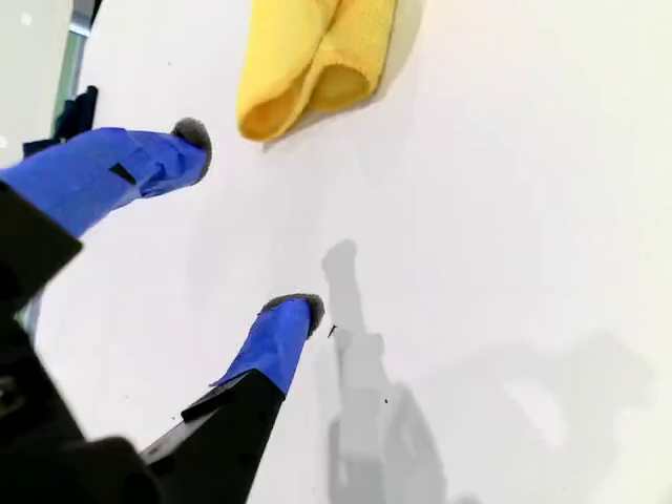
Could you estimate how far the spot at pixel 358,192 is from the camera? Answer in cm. The camera is 19.3 cm from the spot at pixel 358,192.
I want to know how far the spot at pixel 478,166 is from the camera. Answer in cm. That's 15.4 cm.
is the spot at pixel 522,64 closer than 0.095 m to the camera No.
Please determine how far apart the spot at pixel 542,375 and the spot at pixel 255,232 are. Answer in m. roughly 0.157 m
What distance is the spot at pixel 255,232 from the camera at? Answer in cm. I'd estimate 24.4 cm.
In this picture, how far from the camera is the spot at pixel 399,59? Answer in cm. The camera is 18.7 cm from the spot at pixel 399,59.
